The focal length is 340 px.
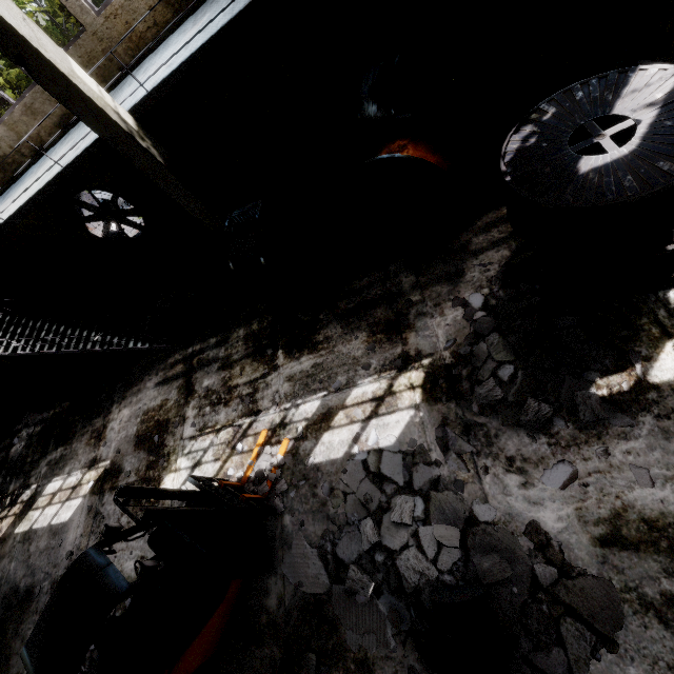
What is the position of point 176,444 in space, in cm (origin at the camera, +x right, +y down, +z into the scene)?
(-370, 249, 777)

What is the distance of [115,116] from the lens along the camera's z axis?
18.8ft

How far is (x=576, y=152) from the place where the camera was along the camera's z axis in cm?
398

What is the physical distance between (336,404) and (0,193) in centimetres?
1152

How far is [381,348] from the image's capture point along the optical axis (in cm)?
619

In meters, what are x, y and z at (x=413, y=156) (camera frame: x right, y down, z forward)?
(1.13, -2.67, 4.97)

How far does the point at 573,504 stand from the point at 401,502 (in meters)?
2.08

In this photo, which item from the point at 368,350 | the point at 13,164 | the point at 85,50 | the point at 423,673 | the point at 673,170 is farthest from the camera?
the point at 13,164

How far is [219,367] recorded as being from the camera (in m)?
8.18

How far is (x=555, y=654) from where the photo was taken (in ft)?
11.7

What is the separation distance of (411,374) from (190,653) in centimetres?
513

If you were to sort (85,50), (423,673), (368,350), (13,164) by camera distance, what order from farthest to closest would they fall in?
(13,164)
(85,50)
(368,350)
(423,673)

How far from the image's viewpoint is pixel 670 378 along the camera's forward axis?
4.06m

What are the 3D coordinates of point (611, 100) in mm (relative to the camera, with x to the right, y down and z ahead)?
(3259, -2809, 4004)

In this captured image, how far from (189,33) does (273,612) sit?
10.1m

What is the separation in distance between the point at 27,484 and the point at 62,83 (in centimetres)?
1104

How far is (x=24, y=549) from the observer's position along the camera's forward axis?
8930 mm

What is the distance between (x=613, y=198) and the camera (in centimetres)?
349

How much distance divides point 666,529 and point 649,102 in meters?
4.65

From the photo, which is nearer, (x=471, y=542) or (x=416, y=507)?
(x=471, y=542)

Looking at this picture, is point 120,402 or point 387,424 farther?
point 120,402

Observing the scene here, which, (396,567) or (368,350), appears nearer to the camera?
(396,567)

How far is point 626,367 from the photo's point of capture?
432 cm
